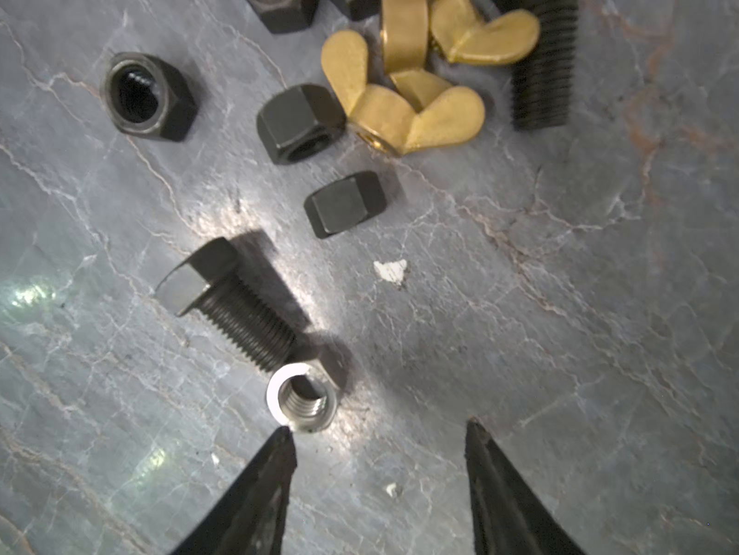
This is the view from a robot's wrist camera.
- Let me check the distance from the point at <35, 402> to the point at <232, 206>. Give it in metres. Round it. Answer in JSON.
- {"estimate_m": 0.11}
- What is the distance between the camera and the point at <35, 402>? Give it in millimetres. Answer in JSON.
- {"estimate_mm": 125}
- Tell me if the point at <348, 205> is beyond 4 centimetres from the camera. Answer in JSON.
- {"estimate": true}
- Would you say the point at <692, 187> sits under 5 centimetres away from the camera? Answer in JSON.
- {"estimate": false}
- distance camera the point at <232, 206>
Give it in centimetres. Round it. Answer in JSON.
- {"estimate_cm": 11}
